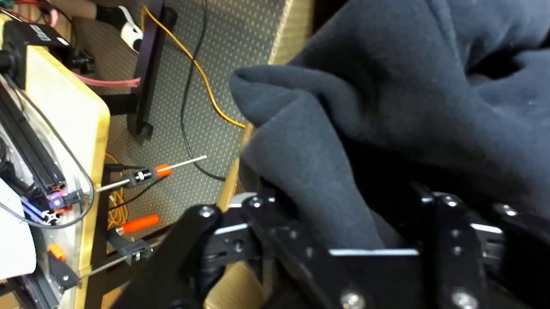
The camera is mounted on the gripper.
Prompt: what is distance of the cloth at (300, 159) to the camera
Report lengths in centimeters. A rough figure will do. Say it as you would aloud.
Response: twelve centimetres

Prompt: what is distance of pixel (433, 192) to the camera
Report lengths in centimeters. A rough figure will do. Say it as you would aloud.
Response: fourteen centimetres

Prompt: what is distance of the wooden table at (72, 98) to the camera
Report lengths in centimeters. A rough figure will do. Say it as you would aloud.
Response: forty-four centimetres

Prompt: what is distance of pixel (505, 242) to the camera
Report lengths in centimeters. A rough figure will do. Say it as you would aloud.
Response: nine centimetres

Prompt: what is distance of pixel (242, 173) to the camera
Report lengths in centimeters. A rough figure will do. Say it as you would aloud.
Response: fifteen centimetres

Prompt: what is distance of pixel (251, 175) to the camera
Report lengths in centimeters. A rough figure will do. Say it as you would aloud.
Response: fourteen centimetres

